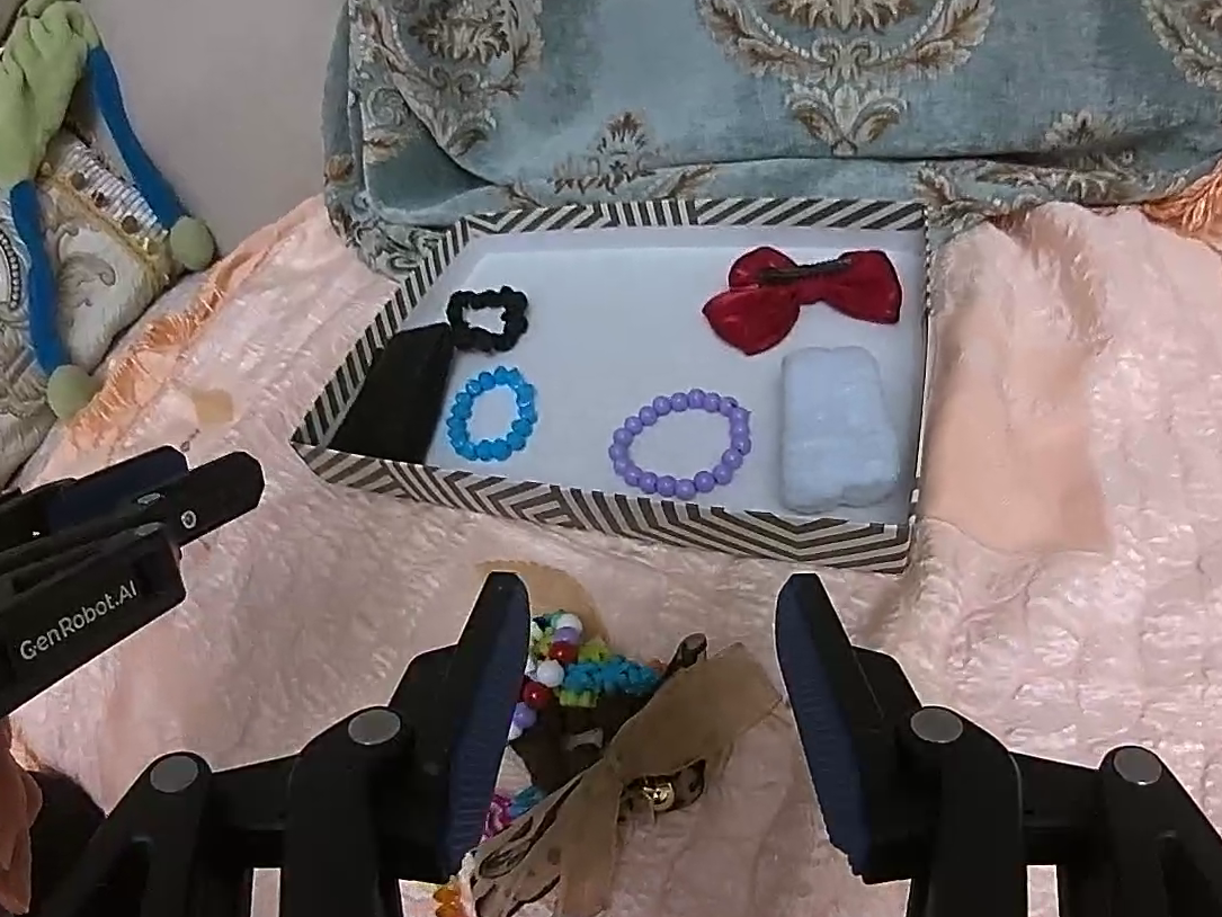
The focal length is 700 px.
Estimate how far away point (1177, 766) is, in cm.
16.9
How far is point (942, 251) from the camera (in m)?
0.38
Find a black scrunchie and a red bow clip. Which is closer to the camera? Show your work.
Black scrunchie: pixel (513, 302), depth ≈ 44.3 cm
Red bow clip: pixel (757, 312), depth ≈ 37.6 cm
Compare the depths: 37.6 < 44.3
Closer: red bow clip
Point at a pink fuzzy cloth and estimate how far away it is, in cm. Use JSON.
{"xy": [1163, 545], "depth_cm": 22.8}
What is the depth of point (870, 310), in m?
0.36
